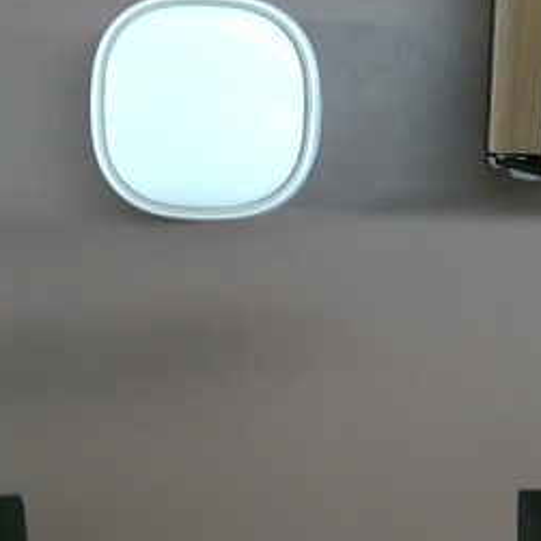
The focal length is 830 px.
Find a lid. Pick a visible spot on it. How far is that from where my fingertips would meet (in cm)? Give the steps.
Where the fingertips would meet: pixel (280, 485), depth ≈ 15.5 cm
Lid: pixel (205, 78), depth ≈ 47.4 cm
Ahead = object depth - fingertip depth = 47.4 - 15.5 = 31.9 cm
Right of the fingertips ≈ -6.3 cm
Down from the fingertips ≈ -12.2 cm
Straight-line distance = √(ahead² + right² + down²) = √(31.9² + (-6.3)² + (-12.2)²) = 34.7 cm
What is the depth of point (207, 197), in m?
0.480
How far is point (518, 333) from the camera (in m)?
0.640
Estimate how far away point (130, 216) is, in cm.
61.6
